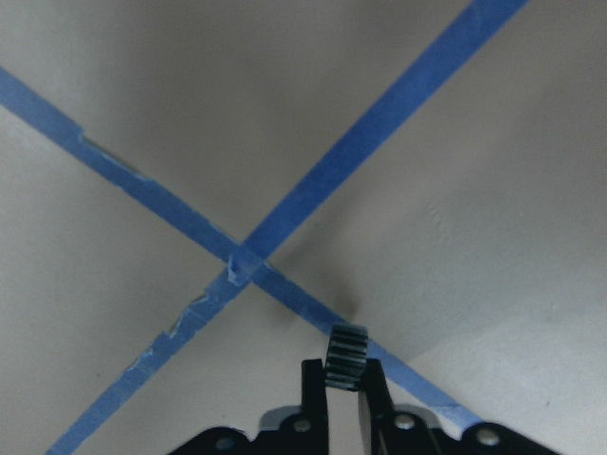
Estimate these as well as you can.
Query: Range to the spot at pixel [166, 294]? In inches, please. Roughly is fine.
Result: Looks like 7in.
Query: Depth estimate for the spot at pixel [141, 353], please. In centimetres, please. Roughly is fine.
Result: Estimated at 18cm.
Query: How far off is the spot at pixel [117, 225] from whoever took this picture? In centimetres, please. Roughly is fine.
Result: Looks like 15cm.
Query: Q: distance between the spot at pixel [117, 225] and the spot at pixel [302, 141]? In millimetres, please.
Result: The distance is about 73mm.
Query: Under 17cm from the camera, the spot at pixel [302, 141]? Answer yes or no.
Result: yes
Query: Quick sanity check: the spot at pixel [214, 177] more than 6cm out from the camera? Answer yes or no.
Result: yes
